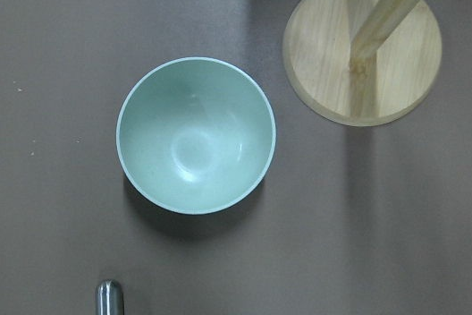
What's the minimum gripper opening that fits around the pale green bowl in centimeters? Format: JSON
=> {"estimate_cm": 13.4}
